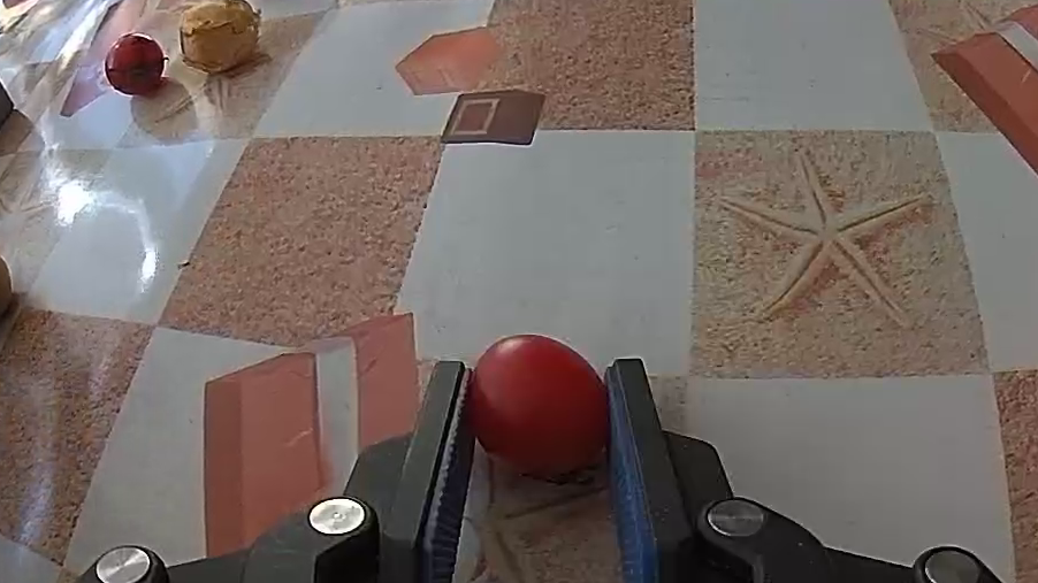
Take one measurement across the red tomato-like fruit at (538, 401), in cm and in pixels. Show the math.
Actual span ≈ 2.3 cm
Edges: (538, 336), (538, 475)
Span in pixels = 475 - 336 = 139 px
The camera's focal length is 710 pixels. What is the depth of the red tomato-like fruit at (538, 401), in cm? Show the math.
Distance from the camera = focal length · actual span / span in pixels = 710 · 2.3 / 139 = 11.7 cm
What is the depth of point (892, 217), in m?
0.144
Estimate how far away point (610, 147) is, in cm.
17.2
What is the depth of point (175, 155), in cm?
20.2
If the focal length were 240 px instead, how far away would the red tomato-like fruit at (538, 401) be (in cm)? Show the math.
Distance from the camera = focal length · actual span / span in pixels = 240 · 2.3 / 139 = 4.0 cm
